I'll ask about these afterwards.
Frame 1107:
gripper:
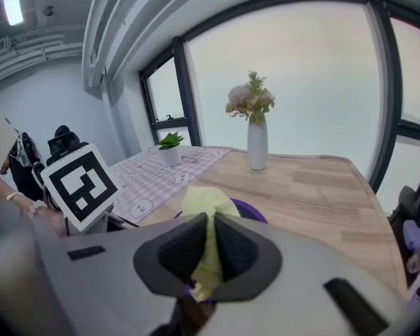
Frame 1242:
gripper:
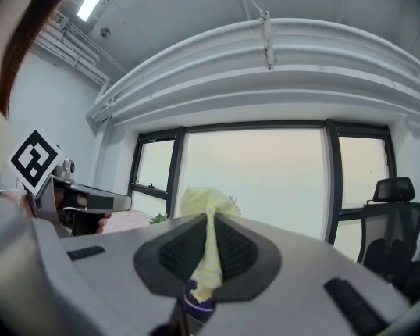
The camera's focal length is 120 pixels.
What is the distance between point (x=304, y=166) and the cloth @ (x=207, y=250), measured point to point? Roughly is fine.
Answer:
Close to 124 cm.
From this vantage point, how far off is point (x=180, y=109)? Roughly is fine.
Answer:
120 cm, roughly.
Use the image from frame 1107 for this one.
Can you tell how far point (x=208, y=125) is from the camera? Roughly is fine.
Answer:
119 cm.
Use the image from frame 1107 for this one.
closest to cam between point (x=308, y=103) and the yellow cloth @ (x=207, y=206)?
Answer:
It's the yellow cloth @ (x=207, y=206).
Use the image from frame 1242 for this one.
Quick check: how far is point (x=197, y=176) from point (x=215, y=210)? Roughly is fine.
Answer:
129 cm or so.
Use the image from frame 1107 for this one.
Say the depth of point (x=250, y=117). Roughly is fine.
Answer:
36 cm or so.
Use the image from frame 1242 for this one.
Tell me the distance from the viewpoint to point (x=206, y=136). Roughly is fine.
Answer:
Approximately 143 cm.
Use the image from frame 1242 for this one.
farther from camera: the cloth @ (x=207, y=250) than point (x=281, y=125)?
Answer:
no
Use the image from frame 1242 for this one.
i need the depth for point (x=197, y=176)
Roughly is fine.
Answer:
140 cm or so.
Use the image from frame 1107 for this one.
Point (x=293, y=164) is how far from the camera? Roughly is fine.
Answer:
40 cm or so.
